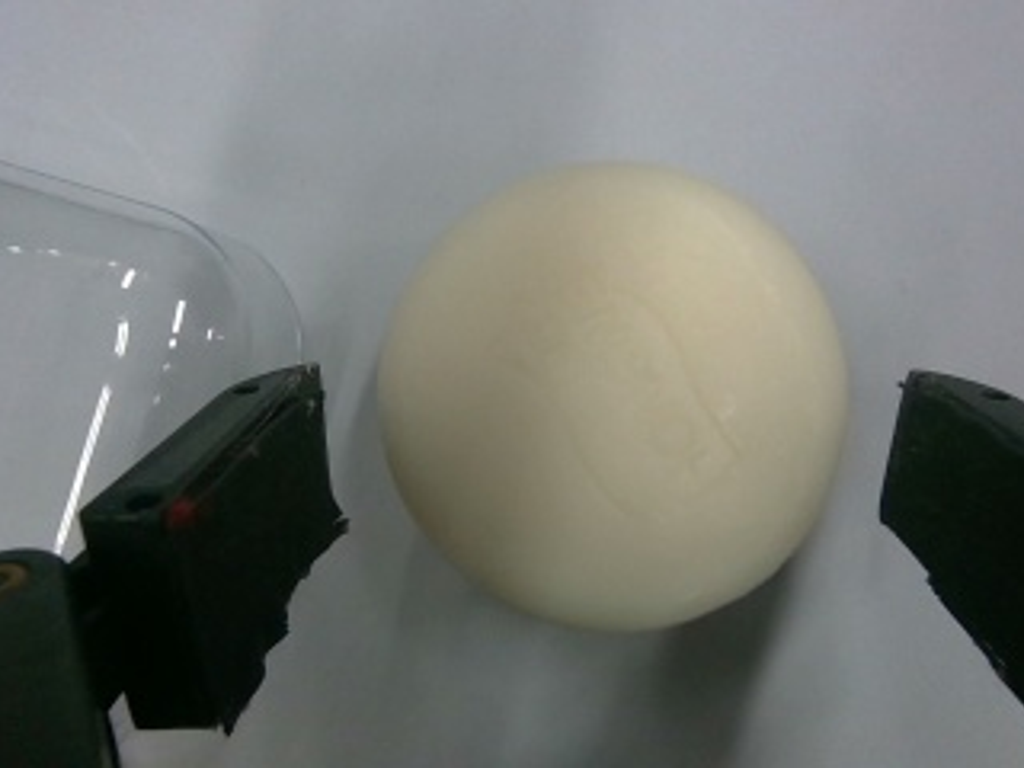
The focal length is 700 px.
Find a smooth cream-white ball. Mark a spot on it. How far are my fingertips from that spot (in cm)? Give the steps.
Where the fingertips would meet: pixel (603, 430), depth ≈ 11.4 cm
Smooth cream-white ball: pixel (612, 366), depth ≈ 9.0 cm
Forward = object depth − fingertip depth = 9.0 − 11.4 = -2.4 cm
Right of the fingertips ≈ -0.1 cm
Down from the fingertips ≈ -1.0 cm
Distance = √(forward² + right² + down²) = √((-2.4)² + (-0.1)² + (-1.0)²) = 2.6 cm
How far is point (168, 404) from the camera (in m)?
0.133
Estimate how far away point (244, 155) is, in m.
0.133
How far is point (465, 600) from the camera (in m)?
0.128
